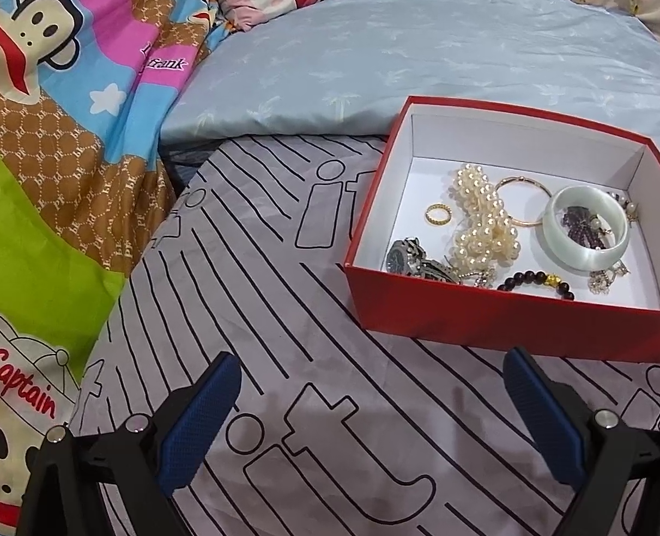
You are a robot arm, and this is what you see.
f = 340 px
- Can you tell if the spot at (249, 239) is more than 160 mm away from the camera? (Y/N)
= Y
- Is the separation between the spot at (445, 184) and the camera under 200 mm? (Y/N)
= N
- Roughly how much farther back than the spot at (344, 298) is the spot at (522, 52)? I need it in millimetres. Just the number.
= 142
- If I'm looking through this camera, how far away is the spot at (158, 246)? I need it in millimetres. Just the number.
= 288
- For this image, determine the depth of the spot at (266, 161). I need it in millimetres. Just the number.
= 330
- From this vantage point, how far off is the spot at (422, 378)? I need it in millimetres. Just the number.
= 179
